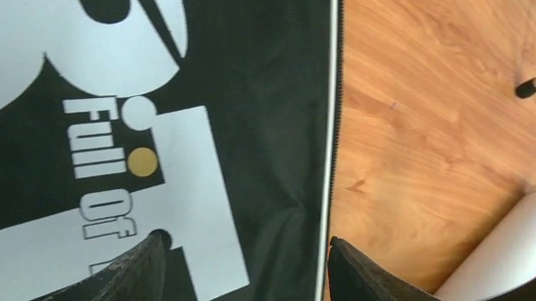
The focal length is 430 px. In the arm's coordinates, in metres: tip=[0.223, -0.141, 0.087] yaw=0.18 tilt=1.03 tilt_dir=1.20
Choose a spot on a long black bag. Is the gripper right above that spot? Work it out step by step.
Long black bag: pixel (98, 93)
Spot straight below the gripper: (182, 232)
Offset right in the image ~ -0.033 m
Offset up in the image ~ 0.055 m
Image right, in the arm's axes = (cos(yaw), sin(yaw)) = (cos(0.18), sin(0.18)) = (0.984, 0.179)
Image up, in the arm's axes = (-sin(yaw), cos(yaw)) = (-0.179, 0.984)
Move = offset right * image right + offset up * image up = -0.033 * (0.984, 0.179) + 0.055 * (-0.179, 0.984) = (-0.042, 0.048) m
Goal = tip + move = (0.223, -0.141) + (-0.042, 0.048) = (0.181, -0.093) m
Distance to move = sqrt((-0.042)**2 + 0.048**2) = 0.064 m
Lined up (within 0.02 m)? 0.064 >= 0.02, so no
